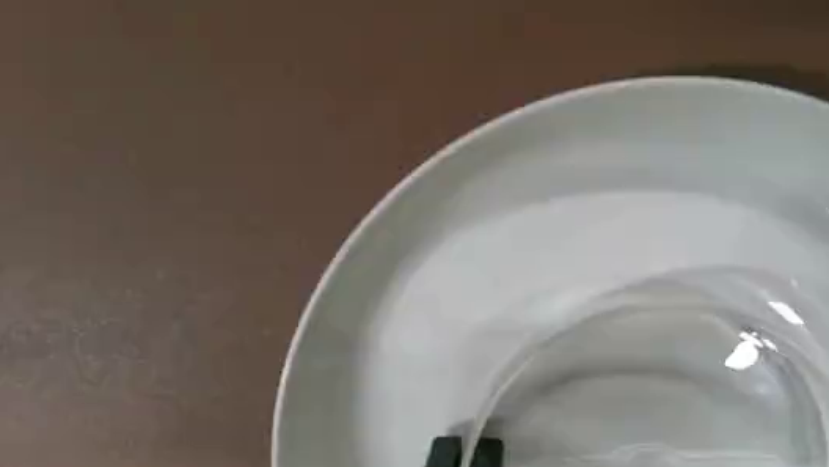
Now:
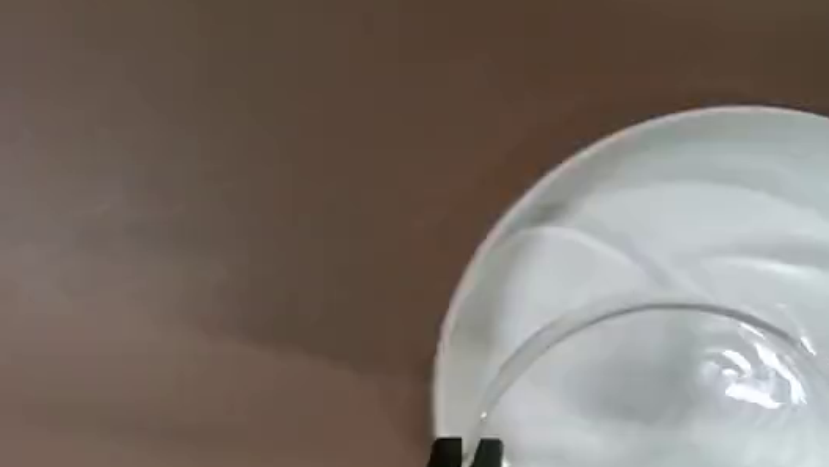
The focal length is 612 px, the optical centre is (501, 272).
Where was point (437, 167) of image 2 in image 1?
[238, 253]
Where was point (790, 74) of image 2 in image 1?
[651, 30]
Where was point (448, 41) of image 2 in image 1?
[209, 95]
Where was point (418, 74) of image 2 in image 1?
[184, 145]
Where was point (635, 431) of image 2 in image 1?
out of view
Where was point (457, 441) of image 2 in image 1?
on the gripper
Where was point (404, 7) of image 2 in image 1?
[144, 65]
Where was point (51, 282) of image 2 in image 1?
out of view
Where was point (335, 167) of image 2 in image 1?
[116, 282]
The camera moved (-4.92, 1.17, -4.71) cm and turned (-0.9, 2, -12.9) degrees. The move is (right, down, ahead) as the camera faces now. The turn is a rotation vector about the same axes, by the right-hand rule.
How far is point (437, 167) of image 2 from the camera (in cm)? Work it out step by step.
Same point in image 1: (238, 253)
Lens distortion: small
Corrected for the turn = (238, 253) rotated by (0.9, -2, 12.9) degrees = (224, 181)
Disparity in x = 224 − 437 = -213 px
Pixels from centre = 224 − 501 = -277 px
Depth = (focal length × move right − pixels from centre × move ahead) ÷ disparity = (612 × (-4.92) − (-277) × (-4.71)) ÷ (-213) = (-3011.04 − 1304.67) ÷ (-213) = -4315.71 ÷ (-213) = 20.3 cm
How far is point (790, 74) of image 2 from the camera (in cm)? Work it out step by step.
Same point in image 1: (651, 30)
Lens distortion: small
Corrected for the turn = (651, 30) rotated by (0.9, -2, 12.9) degrees = (680, 58)
Disparity in x = 680 − 790 = -110 px
Pixels from centre = 680 − 501 = 179 px
Depth = (focal length × move right − pixels from centre × move ahead) ÷ disparity = (612 × (-4.92) − 179 × (-4.71)) ÷ (-110) = (-3011.04 − (-843.09)) ÷ (-110) = -2167.95 ÷ (-110) = 19.7 cm
